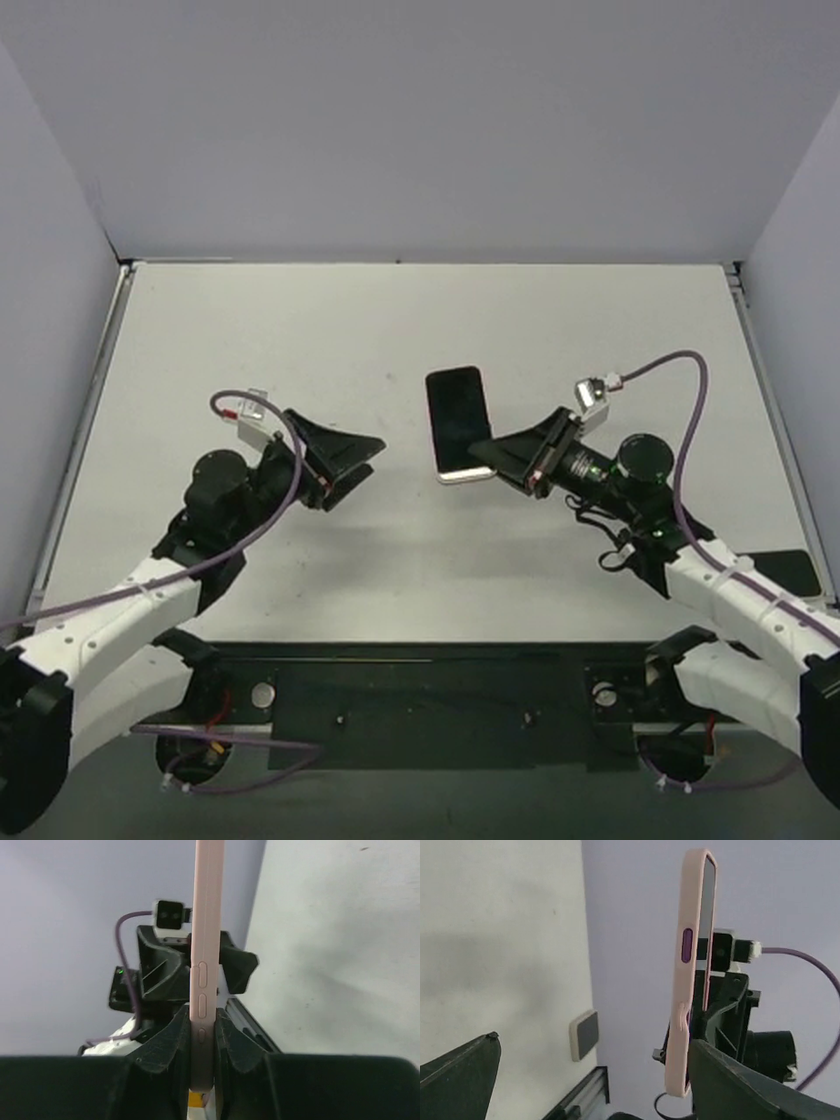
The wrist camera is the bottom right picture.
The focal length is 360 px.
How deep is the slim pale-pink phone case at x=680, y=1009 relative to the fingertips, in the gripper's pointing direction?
About 1.9 in
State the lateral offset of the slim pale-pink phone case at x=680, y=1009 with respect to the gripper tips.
1.9 in right
